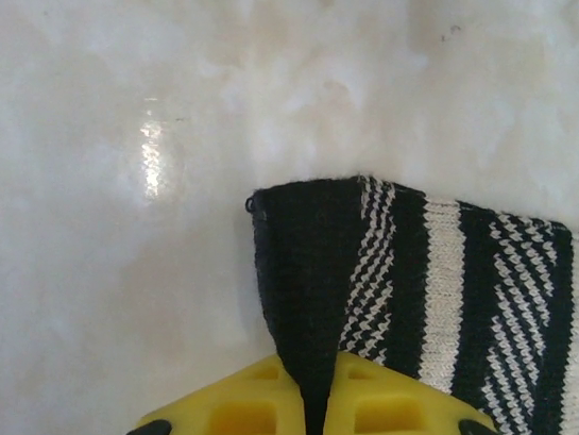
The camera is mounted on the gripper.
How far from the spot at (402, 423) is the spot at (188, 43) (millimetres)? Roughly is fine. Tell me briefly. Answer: Looks like 89 mm.
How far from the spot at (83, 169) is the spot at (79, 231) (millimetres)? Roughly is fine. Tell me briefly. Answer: Looks like 13 mm.
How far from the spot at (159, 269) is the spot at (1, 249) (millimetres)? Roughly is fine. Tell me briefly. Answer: Looks like 30 mm.
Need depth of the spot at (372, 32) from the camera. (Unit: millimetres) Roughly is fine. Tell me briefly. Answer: Estimated at 112 mm.
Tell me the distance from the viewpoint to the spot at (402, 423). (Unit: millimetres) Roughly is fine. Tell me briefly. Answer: I'd say 68 mm.
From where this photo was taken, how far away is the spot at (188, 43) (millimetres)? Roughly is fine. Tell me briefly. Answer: 96 mm or so.
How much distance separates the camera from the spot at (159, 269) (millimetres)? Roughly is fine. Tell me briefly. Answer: I'd estimate 91 mm.
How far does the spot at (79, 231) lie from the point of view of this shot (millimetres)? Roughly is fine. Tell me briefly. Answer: I'd say 86 mm.
